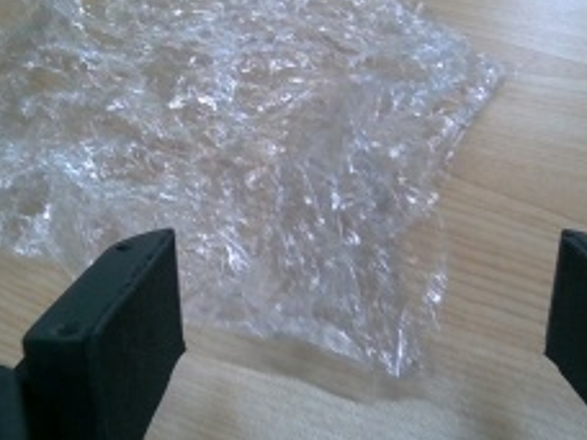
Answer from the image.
(1) Distance of the spot at pixel (271, 304) from the lens? Answer in millimetres. A rough figure will do. Leave out the unit.
Solution: 126
(2) Where along the depth axis is the spot at pixel (106, 407), counting from the camera? Answer in millimetres. A rough figure will do. Leave out the unit.
Solution: 68
(3) Give me the depth of the spot at pixel (408, 276). Answer in millimetres. A rough figure will do. Leave out the unit.
Solution: 130
(4) Estimate the distance between the camera and the spot at pixel (549, 348). Answer in millimetres. A rough figure will do. Leave out the unit.
Solution: 111
(5) Estimate how far from the lens the spot at pixel (559, 6) is. Answer in millimetres. A rough figure will do. Leave out the unit.
Solution: 194
(6) Need depth of the spot at pixel (281, 358) from the camera. Answer in millimetres. A rough figure will do. Leave out the unit.
Solution: 126
